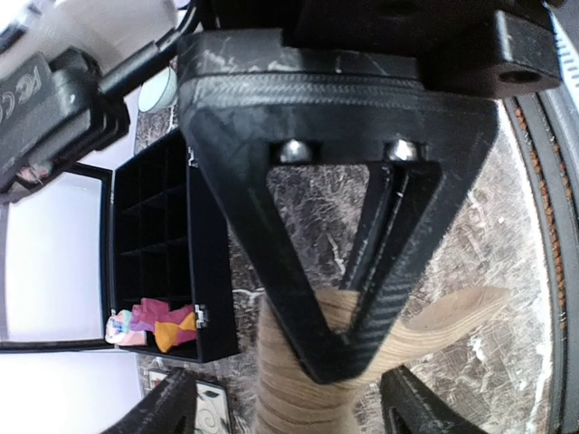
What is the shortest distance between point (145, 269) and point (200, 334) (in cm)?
19.0

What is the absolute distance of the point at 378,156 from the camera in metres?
0.05

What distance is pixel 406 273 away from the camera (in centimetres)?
6.7

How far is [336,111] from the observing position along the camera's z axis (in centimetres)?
4.6

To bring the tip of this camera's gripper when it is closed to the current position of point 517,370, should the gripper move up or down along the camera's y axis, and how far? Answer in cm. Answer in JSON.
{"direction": "down", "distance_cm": 10.3}

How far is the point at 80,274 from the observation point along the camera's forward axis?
0.50 meters

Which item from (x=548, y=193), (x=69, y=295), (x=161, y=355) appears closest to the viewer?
(x=548, y=193)

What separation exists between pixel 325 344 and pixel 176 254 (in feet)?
1.42

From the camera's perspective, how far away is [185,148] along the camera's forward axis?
1.588ft

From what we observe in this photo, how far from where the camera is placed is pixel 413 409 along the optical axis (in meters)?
0.06

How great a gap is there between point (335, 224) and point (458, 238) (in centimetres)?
14.7

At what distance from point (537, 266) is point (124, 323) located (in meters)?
0.58

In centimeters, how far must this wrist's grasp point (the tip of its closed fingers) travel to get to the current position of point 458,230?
27.3

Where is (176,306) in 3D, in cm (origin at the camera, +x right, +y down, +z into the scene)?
(-16.1, 13.4, 44.4)

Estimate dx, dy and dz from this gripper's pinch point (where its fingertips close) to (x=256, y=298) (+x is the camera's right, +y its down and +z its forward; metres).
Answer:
(-0.038, 0.057, 0.327)

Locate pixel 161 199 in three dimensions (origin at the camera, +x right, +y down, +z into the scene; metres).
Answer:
(-0.200, -0.031, 0.489)

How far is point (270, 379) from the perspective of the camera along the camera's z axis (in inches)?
3.09

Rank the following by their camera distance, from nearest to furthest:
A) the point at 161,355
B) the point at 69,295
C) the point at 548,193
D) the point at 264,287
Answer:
1. the point at 264,287
2. the point at 548,193
3. the point at 161,355
4. the point at 69,295

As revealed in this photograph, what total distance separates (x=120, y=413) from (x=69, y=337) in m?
0.22

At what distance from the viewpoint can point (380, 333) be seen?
0.07 m

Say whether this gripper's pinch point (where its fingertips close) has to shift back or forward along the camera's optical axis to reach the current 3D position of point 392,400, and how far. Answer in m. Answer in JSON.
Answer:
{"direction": "back", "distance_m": 0.022}

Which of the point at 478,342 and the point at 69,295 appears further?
the point at 69,295

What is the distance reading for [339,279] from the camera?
1.198 ft

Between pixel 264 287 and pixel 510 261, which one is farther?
pixel 510 261

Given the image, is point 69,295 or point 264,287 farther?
point 69,295

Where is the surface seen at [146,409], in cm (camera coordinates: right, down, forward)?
(-3.4, 4.8, 6.3)

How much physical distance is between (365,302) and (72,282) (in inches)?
23.33
